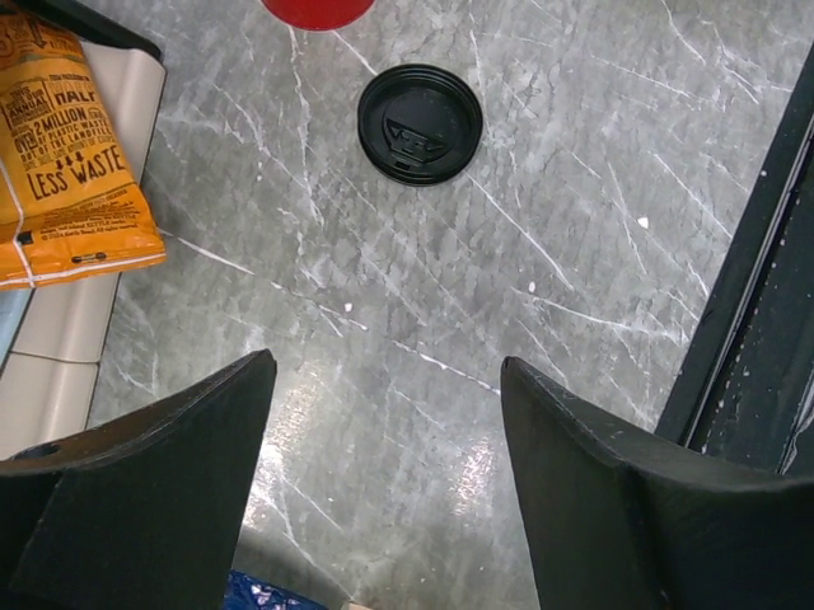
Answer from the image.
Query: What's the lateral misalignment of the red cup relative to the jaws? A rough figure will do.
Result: Left by 7cm.
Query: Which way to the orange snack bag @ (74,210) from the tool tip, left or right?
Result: Left.
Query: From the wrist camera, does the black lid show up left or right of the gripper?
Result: Right.
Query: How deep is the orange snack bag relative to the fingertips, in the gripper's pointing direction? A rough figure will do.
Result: 17cm.
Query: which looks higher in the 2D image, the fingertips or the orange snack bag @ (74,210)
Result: The orange snack bag @ (74,210).
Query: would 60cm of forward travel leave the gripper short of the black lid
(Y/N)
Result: N.
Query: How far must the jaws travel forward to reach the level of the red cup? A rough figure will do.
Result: 34cm.
